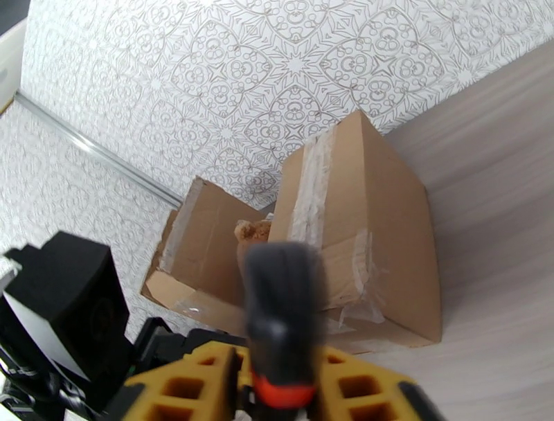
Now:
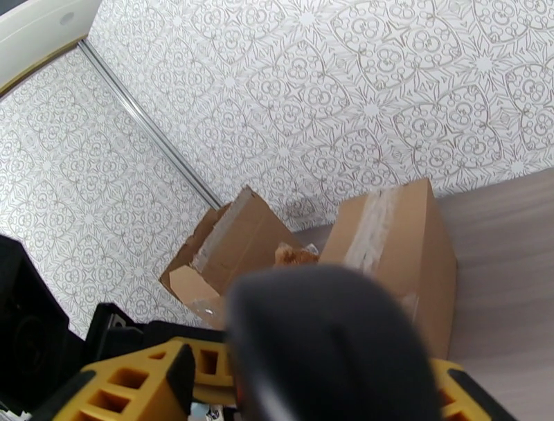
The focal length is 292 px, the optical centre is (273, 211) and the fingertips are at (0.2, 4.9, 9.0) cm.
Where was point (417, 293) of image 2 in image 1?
[369, 229]
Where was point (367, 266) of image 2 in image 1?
[313, 216]
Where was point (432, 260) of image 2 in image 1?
[384, 191]
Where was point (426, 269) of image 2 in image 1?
[377, 201]
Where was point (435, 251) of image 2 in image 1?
[386, 181]
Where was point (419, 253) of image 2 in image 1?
[362, 186]
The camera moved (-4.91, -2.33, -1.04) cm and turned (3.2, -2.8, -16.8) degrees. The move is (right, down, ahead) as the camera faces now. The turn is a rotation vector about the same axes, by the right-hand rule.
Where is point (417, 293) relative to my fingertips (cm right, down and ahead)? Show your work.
Same point in image 1: (369, 229)
Lens distortion: too large to triangulate
Estimated depth ~ 21.9 cm
Right of the camera ~ 12.5 cm
Down from the camera ~ 7.1 cm
Offset = (right, down, depth) - fingertips = (12.5, 7.1, 21.9) - (0.2, 4.9, 9.0) = (12.3, 2.2, 12.9) cm
Would the fingertips close on that exact spot? no
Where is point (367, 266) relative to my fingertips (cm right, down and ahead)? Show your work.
Same point in image 1: (313, 216)
Lens distortion: too large to triangulate
Estimated depth ~ 28.1 cm
Right of the camera ~ 9.6 cm
Down from the camera ~ 5.5 cm
Offset = (right, down, depth) - fingertips = (9.6, 5.5, 28.1) - (0.2, 4.9, 9.0) = (9.4, 0.6, 19.1) cm
Would the fingertips close on that exact spot? no
